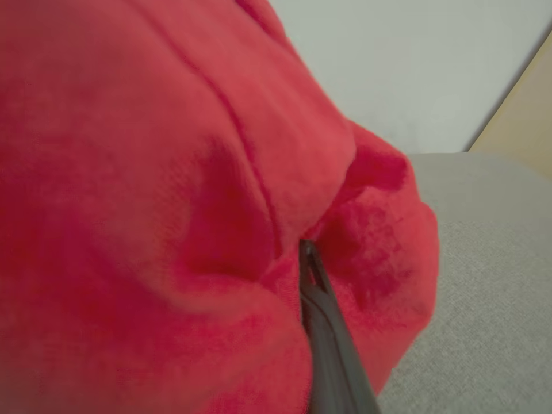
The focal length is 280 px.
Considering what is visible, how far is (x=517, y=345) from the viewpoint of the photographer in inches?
5.50

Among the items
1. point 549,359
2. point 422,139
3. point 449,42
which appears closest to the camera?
point 549,359

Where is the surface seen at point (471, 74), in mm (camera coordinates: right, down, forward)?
(483, -332, 668)

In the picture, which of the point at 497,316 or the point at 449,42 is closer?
the point at 497,316

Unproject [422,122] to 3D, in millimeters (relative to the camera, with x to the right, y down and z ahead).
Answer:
(383, -223, 715)

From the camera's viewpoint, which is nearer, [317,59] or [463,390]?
[463,390]

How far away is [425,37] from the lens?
21.99 inches

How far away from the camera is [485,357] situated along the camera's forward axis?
130 mm

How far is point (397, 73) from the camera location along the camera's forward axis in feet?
1.927

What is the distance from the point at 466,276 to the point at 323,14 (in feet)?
1.460

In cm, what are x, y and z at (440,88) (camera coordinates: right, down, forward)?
(39.8, -29.0, 66.4)

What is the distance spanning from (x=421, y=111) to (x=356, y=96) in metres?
0.225

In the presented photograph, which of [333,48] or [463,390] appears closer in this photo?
[463,390]

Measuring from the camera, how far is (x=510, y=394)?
11.6cm

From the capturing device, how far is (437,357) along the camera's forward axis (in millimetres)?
126

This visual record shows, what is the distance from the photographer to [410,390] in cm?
11.2

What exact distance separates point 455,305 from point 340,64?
0.484m

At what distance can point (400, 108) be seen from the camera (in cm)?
65.2

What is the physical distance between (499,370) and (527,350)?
0.103ft

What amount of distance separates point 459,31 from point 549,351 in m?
0.679

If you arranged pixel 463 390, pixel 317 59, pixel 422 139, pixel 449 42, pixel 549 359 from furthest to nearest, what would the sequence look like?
pixel 422 139 → pixel 449 42 → pixel 317 59 → pixel 549 359 → pixel 463 390

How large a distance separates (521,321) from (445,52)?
647 millimetres

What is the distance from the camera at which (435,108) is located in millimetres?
699
